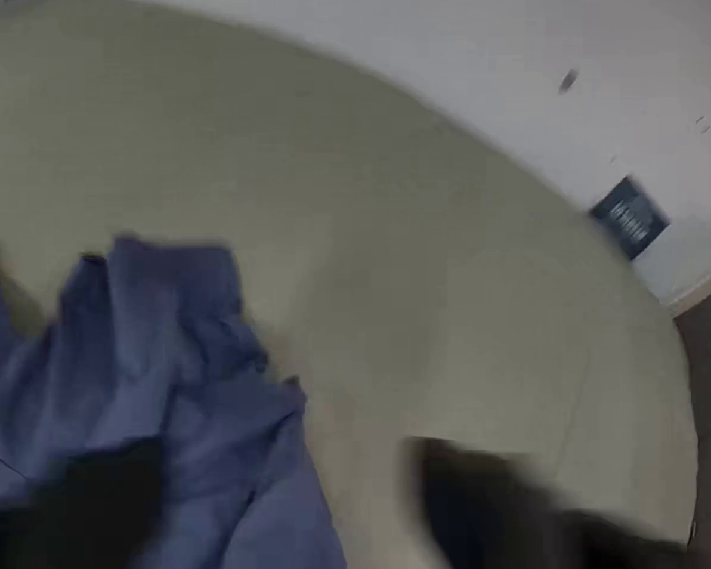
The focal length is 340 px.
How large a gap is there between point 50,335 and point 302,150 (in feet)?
0.914

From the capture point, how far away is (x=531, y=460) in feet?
0.826

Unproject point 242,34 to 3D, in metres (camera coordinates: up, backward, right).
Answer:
(0.418, -0.440, -0.168)

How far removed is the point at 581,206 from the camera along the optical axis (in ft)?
2.046

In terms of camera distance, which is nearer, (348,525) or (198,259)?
(348,525)

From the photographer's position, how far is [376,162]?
359 millimetres

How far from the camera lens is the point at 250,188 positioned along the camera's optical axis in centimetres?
27.3

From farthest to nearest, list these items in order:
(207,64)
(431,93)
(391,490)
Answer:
(431,93), (207,64), (391,490)

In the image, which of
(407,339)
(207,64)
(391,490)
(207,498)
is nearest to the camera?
(207,498)

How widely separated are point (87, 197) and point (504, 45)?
2.116ft

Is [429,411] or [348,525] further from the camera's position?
[429,411]

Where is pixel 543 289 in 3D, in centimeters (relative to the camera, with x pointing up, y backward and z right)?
(-0.5, -36.6, 22.3)

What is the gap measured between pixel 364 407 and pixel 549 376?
209 mm

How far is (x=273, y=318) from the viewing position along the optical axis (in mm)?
226

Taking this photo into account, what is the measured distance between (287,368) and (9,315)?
0.202 m

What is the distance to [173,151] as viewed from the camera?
0.262 meters

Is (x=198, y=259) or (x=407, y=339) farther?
(x=407, y=339)

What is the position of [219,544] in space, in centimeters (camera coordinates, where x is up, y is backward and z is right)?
(-13.1, -12.6, -6.2)

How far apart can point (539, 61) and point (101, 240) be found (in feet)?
2.229

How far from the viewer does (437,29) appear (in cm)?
48.4

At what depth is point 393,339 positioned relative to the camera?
10.04 inches

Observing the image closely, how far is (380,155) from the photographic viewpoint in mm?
370

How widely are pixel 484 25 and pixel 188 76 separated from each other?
19.08 inches
